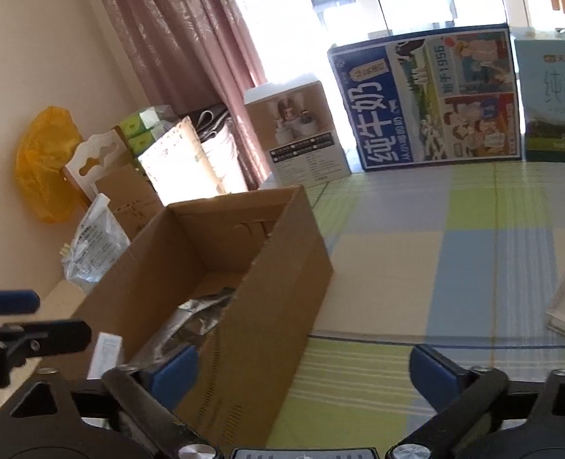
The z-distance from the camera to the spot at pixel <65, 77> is 1532 mm.
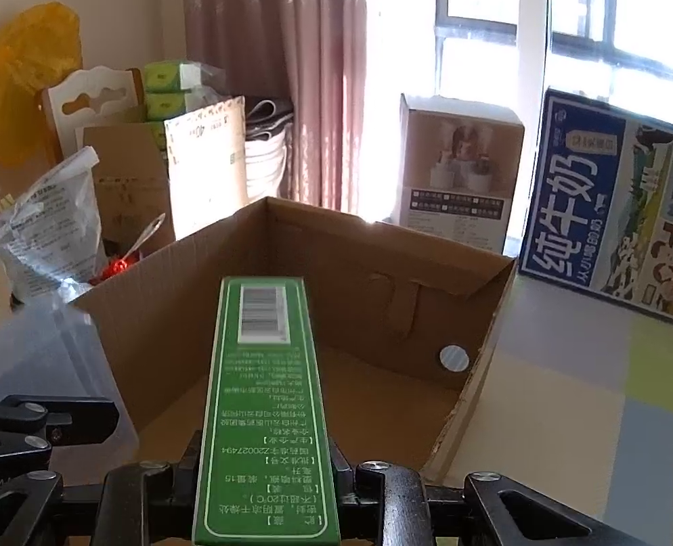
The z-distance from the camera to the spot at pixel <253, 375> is 118 mm.
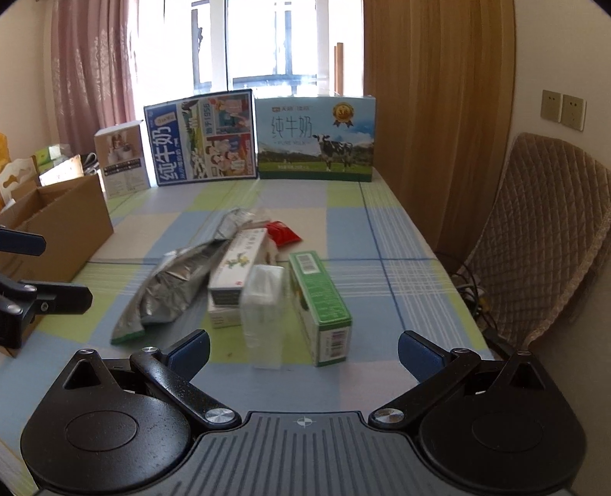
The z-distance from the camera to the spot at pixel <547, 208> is 524 mm.
